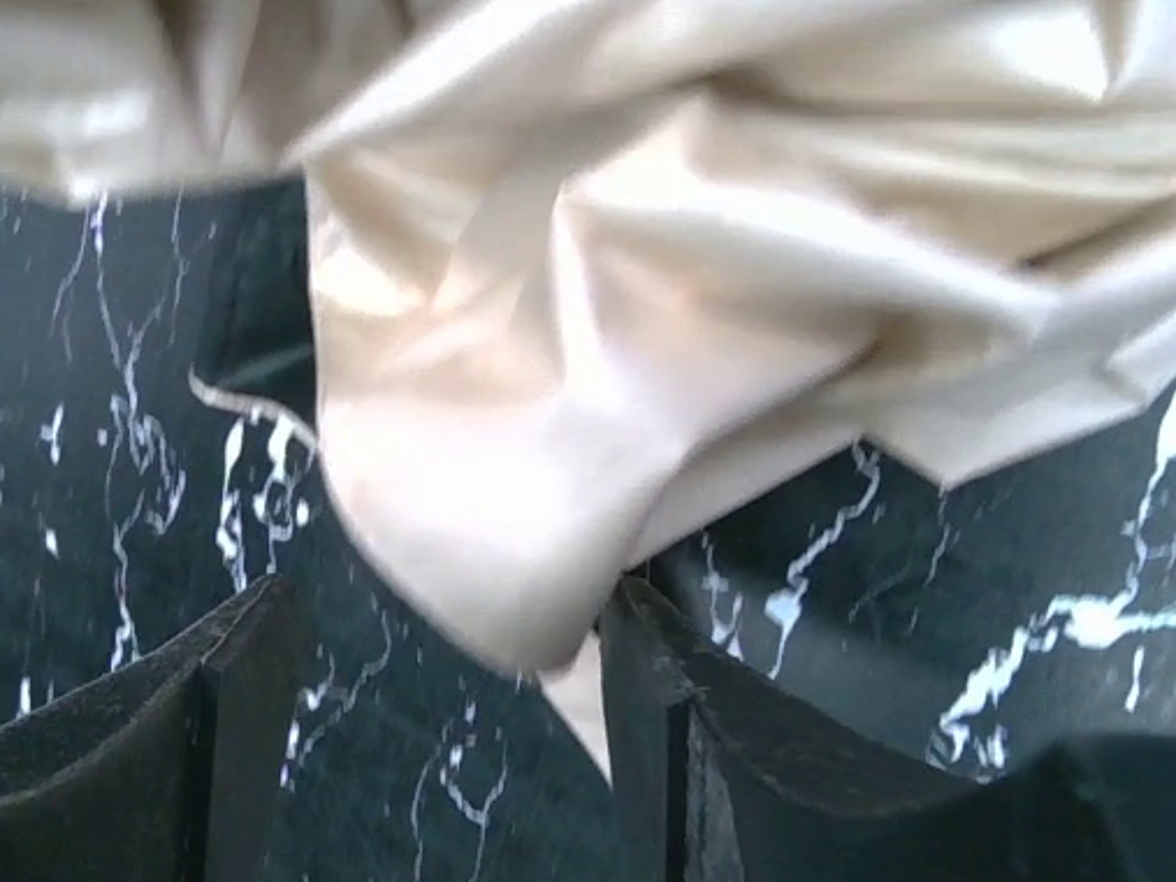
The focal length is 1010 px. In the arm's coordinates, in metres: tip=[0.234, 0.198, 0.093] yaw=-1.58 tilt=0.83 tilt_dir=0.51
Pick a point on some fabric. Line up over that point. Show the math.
Fabric: at (794, 182)
Where the gripper would land: (633, 501)
Error right in the image: about 0.050 m
Error up in the image: about 0.055 m
Image right, in the arm's axes = (cos(yaw), sin(yaw)) = (cos(-1.58), sin(-1.58)) = (-0.009, -1.000)
Image up, in the arm's axes = (-sin(yaw), cos(yaw)) = (1.000, -0.009)
Move = error right * image right + error up * image up = 0.050 * (-0.009, -1.000) + 0.055 * (1.000, -0.009) = (0.055, -0.050) m
New position = tip + move = (0.234, 0.198) + (0.055, -0.050) = (0.289, 0.148) m
Distance to move = sqrt(0.055^2 + (-0.050)^2) = 0.074 m
Lined up before the move (within 0.02 m)? 0.074 >= 0.02, so no
